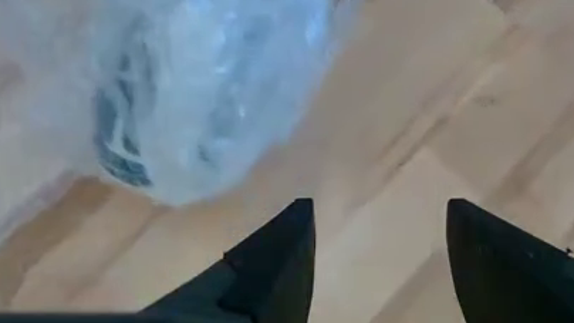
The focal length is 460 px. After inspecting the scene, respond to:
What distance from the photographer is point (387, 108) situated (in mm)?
267

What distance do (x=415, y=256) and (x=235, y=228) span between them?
9.8 cm

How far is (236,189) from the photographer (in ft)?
0.86

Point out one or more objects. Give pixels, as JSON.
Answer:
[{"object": "dark mug", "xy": [171, 54]}]

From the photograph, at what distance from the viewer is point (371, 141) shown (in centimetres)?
26.2

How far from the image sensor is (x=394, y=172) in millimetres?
254

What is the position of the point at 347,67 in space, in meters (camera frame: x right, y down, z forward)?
(0.038, -0.058, 0.280)

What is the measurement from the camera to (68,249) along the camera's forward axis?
26.2cm

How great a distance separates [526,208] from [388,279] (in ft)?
0.28

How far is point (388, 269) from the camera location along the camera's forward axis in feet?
0.78

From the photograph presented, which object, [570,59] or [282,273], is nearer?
[282,273]

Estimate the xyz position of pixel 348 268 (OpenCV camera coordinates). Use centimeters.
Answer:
(3.3, 5.6, 24.0)

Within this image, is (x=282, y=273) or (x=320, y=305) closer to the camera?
(x=282, y=273)

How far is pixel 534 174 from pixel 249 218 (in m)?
0.16

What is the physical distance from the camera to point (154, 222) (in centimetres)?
26.1

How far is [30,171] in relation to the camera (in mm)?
280

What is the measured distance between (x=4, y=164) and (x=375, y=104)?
217 mm
